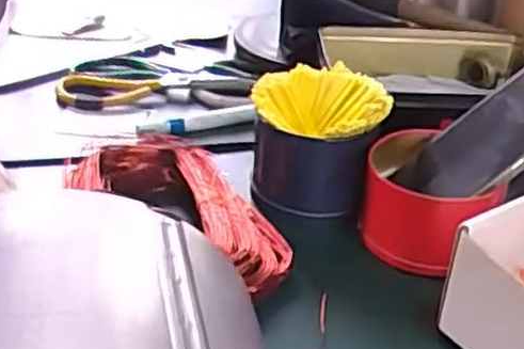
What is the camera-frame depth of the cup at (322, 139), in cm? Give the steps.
Opposite edges: (338, 61), (338, 217)
Real span parallel to the image plane ≈ 12.4 cm
Apparent span = 217 - 61 = 156 px
Focal length ≈ 750 px
Distance = focal length · real span / apparent span = 750 · 12.4 / 156 = 59.6 cm
